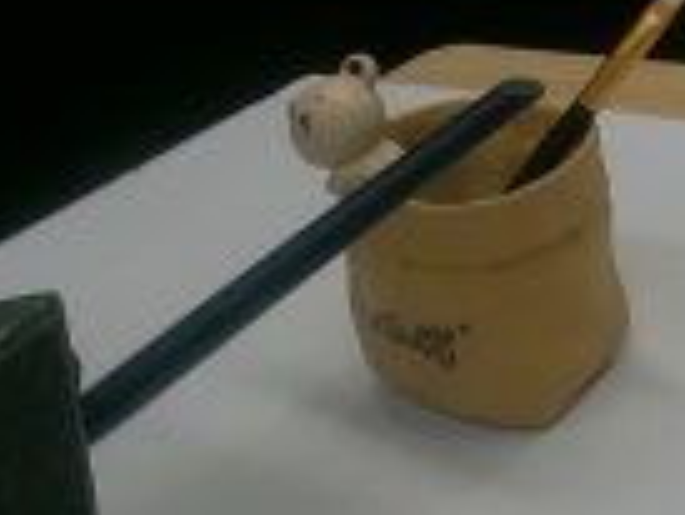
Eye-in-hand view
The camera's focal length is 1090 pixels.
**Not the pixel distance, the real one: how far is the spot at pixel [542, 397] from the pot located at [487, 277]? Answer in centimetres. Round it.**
Going straight from the spot at pixel [542, 397] to the pot located at [487, 277] covers 4 centimetres.

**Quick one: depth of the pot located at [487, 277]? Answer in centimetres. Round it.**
Measured from the camera, the pot located at [487, 277] is 29 centimetres away.

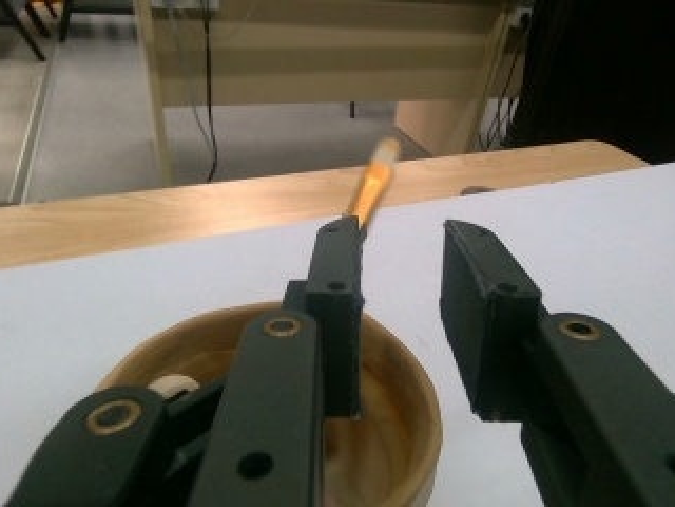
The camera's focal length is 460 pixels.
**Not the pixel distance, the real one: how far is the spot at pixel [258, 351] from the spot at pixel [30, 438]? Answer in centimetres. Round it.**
Going straight from the spot at pixel [258, 351] to the spot at pixel [30, 438] covers 15 centimetres.

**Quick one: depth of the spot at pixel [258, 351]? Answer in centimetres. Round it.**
Measured from the camera, the spot at pixel [258, 351] is 7 centimetres away.

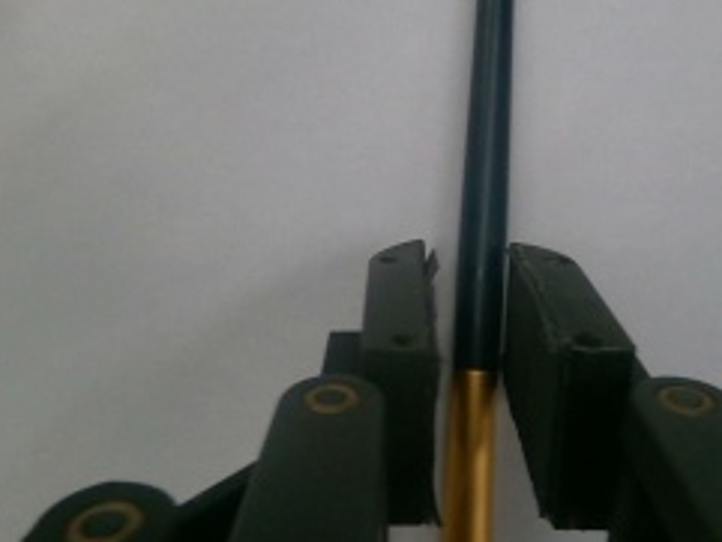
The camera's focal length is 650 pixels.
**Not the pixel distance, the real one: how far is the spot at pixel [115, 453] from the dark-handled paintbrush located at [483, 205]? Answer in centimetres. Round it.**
Going straight from the spot at pixel [115, 453] to the dark-handled paintbrush located at [483, 205] covers 7 centimetres.

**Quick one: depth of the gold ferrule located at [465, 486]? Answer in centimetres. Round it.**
Measured from the camera, the gold ferrule located at [465, 486] is 9 centimetres away.

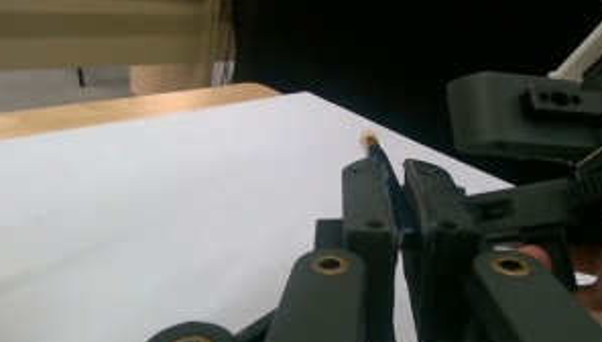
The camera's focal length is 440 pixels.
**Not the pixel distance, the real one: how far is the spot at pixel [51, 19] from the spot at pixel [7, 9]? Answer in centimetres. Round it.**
Going straight from the spot at pixel [51, 19] to the spot at pixel [7, 9] covers 12 centimetres.

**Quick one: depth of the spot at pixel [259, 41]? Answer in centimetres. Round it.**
Measured from the camera, the spot at pixel [259, 41] is 152 centimetres away.

